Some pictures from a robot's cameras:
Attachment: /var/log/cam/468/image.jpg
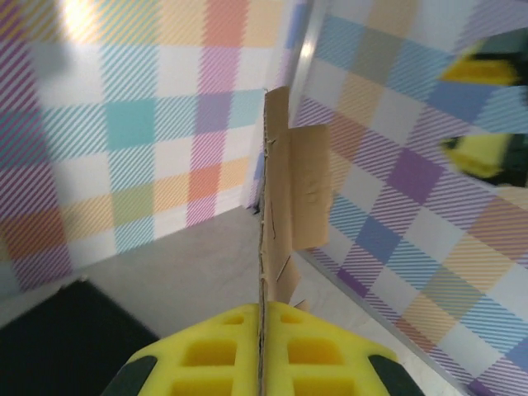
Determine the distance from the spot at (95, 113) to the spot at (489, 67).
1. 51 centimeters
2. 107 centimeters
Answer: 1
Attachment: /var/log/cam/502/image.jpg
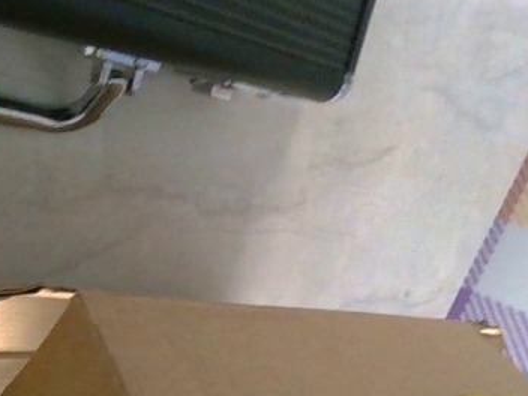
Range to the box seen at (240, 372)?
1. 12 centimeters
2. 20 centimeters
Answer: 1
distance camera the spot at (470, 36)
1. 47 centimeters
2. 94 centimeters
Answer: 1
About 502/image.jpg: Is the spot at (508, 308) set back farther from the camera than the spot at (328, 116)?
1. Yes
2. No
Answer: 1
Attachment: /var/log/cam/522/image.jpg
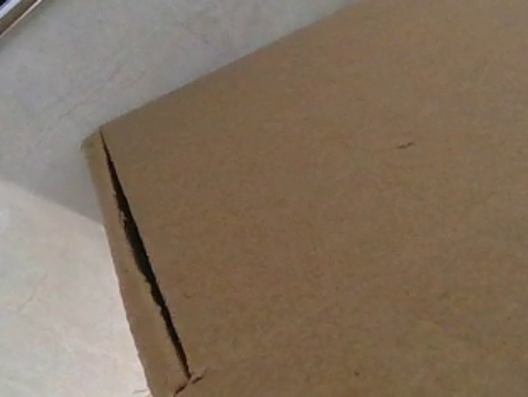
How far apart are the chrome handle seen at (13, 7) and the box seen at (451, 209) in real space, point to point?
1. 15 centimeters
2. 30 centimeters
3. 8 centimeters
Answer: 1
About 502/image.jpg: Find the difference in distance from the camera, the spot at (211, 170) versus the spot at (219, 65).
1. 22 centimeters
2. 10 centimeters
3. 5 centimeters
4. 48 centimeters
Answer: 2
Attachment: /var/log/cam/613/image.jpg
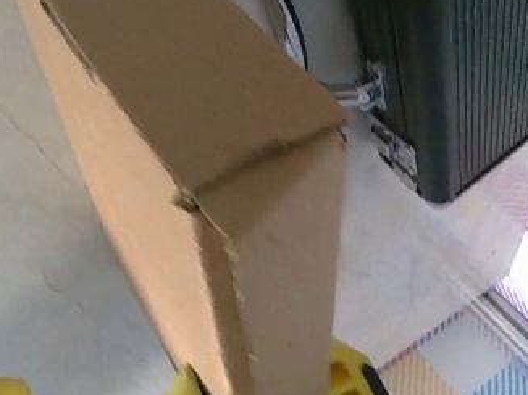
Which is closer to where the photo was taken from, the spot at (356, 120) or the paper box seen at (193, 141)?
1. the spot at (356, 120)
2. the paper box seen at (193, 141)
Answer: 2
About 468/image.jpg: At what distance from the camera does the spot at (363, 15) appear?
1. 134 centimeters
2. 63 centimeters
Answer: 2
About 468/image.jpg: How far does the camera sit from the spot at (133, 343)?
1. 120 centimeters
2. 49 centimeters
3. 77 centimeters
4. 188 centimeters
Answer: 2
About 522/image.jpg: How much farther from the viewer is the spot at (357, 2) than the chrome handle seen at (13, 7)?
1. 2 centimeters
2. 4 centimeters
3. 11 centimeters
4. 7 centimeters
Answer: 2
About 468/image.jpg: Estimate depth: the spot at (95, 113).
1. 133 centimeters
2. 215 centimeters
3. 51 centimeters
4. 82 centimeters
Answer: 3
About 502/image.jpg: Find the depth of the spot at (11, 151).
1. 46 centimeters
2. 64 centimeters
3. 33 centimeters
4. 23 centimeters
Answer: 4
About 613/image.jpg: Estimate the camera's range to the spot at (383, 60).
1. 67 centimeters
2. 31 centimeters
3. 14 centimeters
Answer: 2
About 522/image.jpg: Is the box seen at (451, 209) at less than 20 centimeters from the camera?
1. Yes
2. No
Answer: 1
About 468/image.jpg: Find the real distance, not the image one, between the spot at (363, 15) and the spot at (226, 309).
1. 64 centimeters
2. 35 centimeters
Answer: 1
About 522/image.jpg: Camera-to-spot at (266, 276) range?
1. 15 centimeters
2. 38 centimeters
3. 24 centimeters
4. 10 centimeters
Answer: 4
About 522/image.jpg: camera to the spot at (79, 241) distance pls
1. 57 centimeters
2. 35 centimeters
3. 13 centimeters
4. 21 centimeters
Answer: 4
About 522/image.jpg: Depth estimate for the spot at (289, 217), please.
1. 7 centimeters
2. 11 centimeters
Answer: 2
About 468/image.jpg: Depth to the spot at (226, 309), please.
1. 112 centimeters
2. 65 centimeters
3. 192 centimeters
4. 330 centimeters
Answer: 2
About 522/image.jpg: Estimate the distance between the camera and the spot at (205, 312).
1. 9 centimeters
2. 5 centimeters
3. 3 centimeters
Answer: 1
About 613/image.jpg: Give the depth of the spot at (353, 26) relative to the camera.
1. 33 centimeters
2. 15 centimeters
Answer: 1
